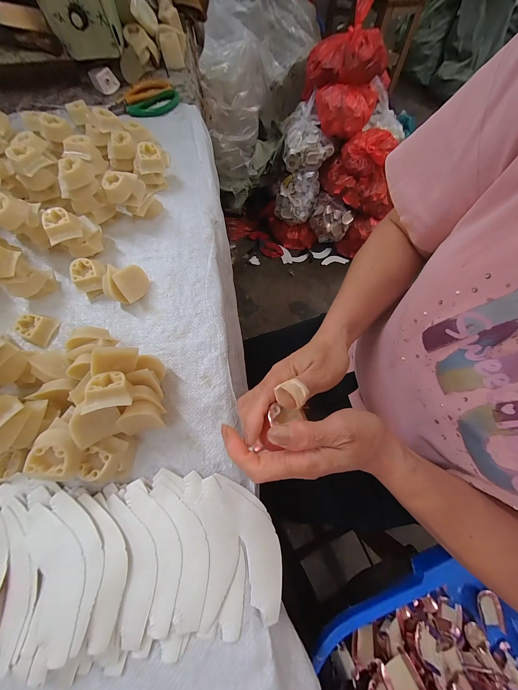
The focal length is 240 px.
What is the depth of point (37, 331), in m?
0.29
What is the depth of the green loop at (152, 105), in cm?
44.9
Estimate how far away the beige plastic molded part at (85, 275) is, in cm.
31.6
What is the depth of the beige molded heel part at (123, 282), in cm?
30.9
